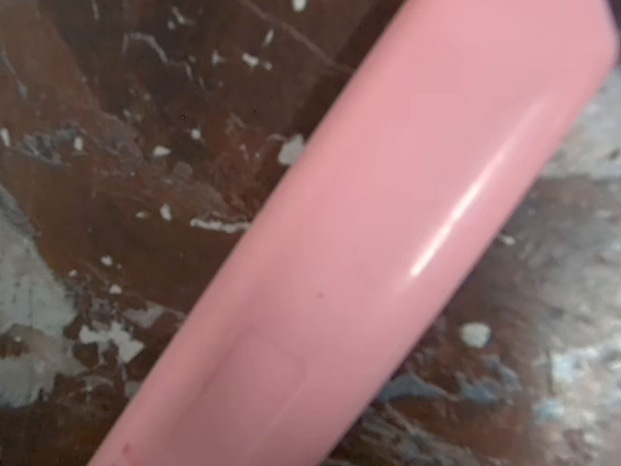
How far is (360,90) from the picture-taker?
0.074 meters

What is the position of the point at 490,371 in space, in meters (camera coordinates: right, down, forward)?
(0.026, 0.019, 0.090)

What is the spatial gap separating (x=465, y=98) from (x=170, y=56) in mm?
43

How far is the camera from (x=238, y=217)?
8.9cm

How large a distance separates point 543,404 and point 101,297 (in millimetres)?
72

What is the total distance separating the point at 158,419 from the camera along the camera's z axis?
0.081m

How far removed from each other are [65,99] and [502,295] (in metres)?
0.074

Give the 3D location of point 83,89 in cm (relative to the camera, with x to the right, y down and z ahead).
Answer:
(-3.8, -2.3, 8.6)

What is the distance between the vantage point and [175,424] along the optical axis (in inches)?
3.18

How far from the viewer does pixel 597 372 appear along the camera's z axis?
0.088 m

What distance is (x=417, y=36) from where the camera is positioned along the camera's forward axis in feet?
0.234

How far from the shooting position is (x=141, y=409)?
0.083 meters

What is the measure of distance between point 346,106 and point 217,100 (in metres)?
0.022

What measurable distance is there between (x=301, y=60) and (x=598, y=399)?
6.2cm

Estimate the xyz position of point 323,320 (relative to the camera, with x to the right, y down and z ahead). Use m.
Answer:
(0.001, 0.011, 0.076)

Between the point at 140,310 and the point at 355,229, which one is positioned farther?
the point at 140,310

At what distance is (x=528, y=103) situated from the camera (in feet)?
0.231

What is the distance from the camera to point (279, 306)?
0.077 meters

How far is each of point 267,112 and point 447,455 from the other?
0.058 metres

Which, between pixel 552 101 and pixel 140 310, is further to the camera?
pixel 140 310
